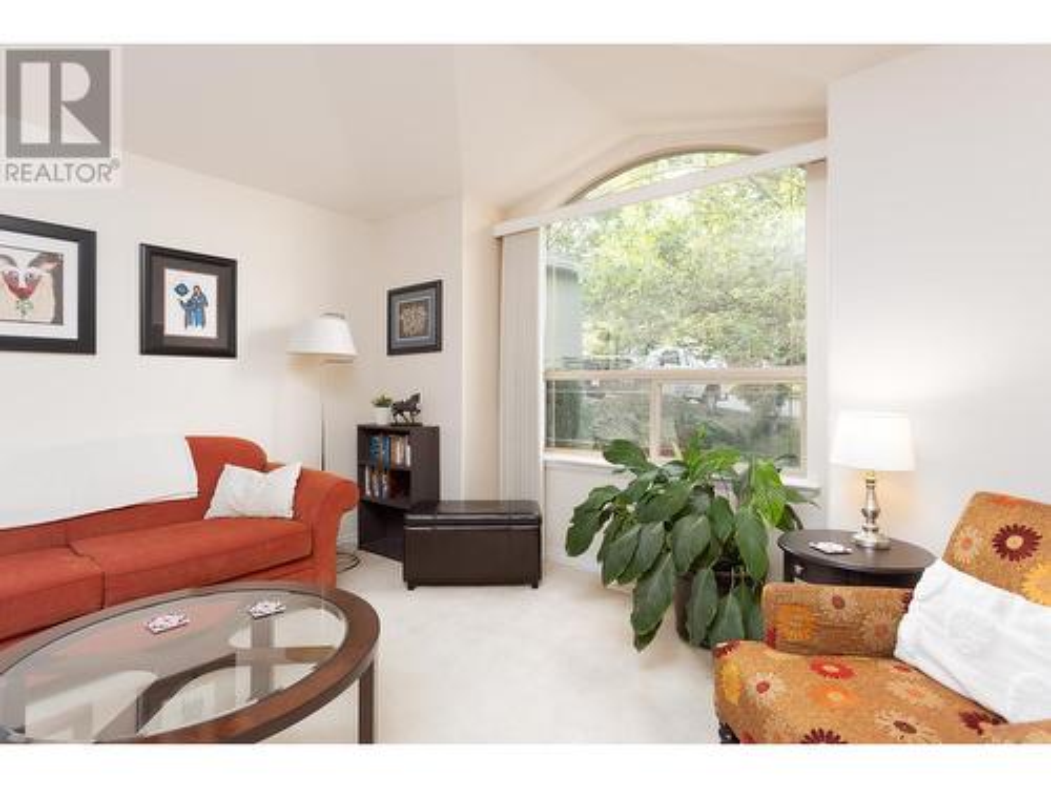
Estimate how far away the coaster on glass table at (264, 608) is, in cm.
172.9
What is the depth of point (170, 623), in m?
1.615
